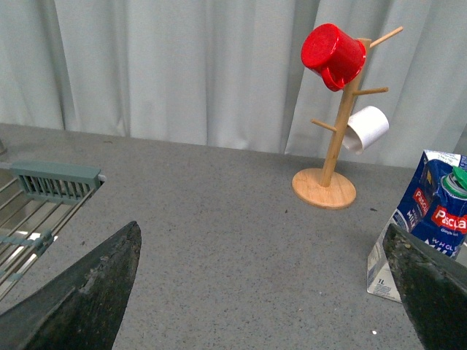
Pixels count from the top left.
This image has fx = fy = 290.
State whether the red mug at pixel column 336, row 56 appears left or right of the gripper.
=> To center on the red mug at pixel column 336, row 56, the arm must translate right.
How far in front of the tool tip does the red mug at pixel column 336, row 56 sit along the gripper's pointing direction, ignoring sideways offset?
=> Along the gripper's pointing direction, the red mug at pixel column 336, row 56 lies ahead of the fingertips by 35.7 centimeters.
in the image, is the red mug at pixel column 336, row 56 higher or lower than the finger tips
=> The red mug at pixel column 336, row 56 is higher in the image.
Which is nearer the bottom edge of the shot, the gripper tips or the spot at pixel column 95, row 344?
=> The spot at pixel column 95, row 344 is closer to the bottom edge than the gripper tips.
